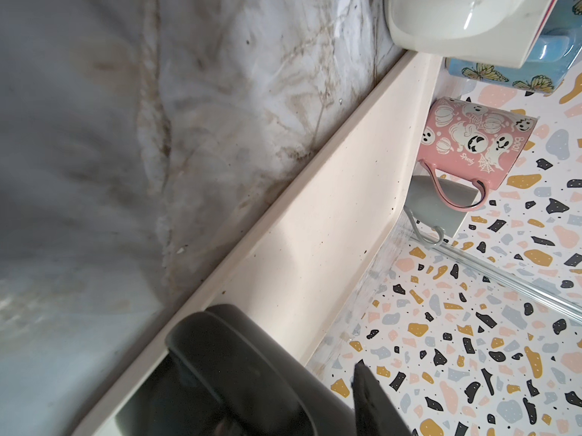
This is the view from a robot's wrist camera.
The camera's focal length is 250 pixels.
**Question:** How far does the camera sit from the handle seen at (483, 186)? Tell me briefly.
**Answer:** Estimated at 33.2 centimeters.

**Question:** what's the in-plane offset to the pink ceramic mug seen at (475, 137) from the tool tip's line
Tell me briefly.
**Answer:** Approximately 21.3 centimeters to the right and 5.1 centimeters up.

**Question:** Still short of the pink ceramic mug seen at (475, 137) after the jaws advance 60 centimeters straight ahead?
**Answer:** no

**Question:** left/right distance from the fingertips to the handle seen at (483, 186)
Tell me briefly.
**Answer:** Looks like 23.5 centimeters to the right.

